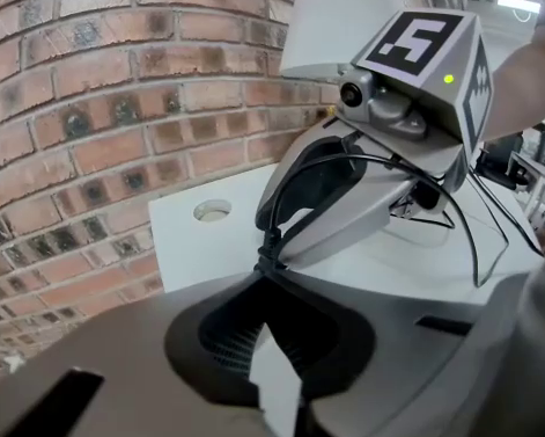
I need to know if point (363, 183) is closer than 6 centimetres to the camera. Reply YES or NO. NO
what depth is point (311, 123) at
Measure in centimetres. Estimated at 42.9 centimetres.
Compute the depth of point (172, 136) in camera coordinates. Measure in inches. Looks like 9.5 inches.
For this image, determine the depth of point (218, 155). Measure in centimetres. Maybe 31.3 centimetres.
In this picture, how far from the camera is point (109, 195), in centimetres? 22.0 centimetres.
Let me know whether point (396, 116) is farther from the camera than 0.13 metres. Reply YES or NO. NO
